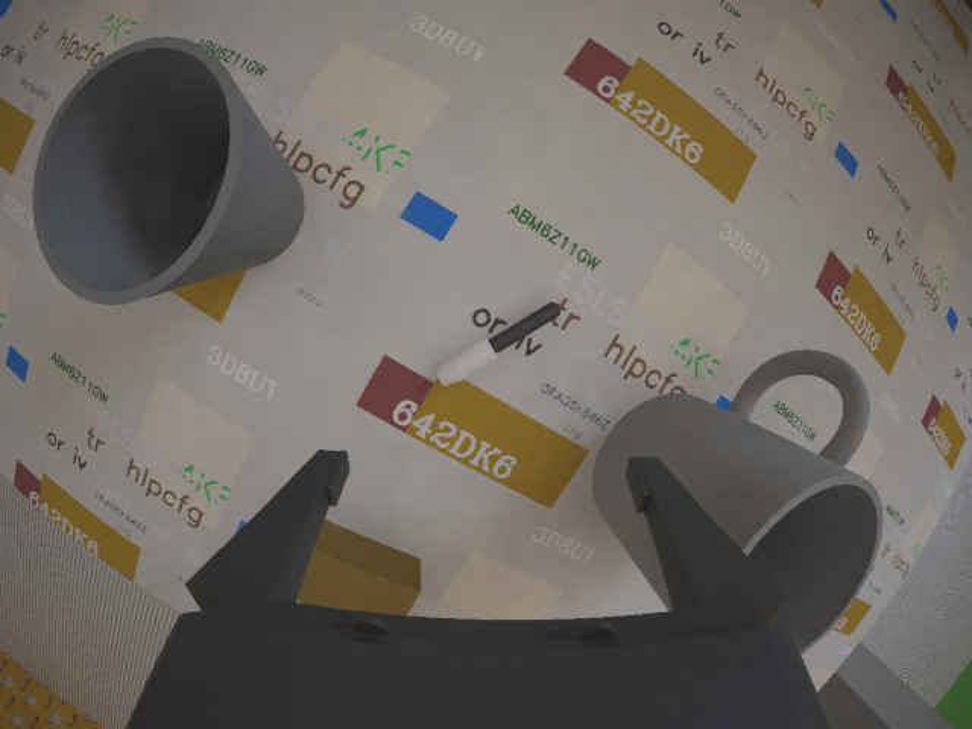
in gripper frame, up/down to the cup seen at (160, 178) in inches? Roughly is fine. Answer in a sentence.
It's 3 inches up.
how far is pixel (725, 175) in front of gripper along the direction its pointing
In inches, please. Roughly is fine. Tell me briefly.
Roughly 4 inches ahead of the tips.
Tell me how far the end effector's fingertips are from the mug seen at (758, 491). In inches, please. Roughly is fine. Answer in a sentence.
It's 3 inches.
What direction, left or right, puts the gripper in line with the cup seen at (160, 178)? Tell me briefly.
left
